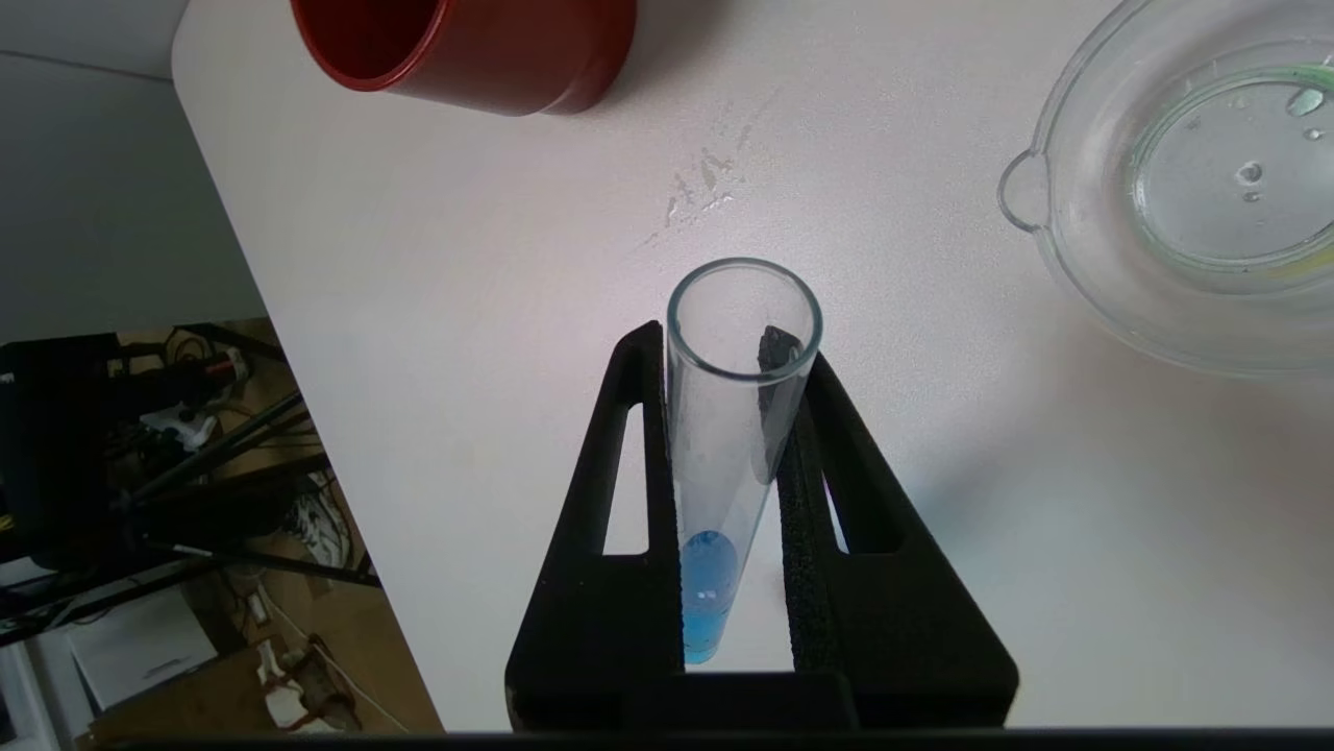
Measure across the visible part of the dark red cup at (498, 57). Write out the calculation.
Physical size ≈ 10.5 cm
Edges: (314, 57), (624, 57)
Apparent size = 624 − 314 = 310 px
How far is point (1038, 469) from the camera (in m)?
0.200
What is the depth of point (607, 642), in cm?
7.2
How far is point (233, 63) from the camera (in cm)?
40.2
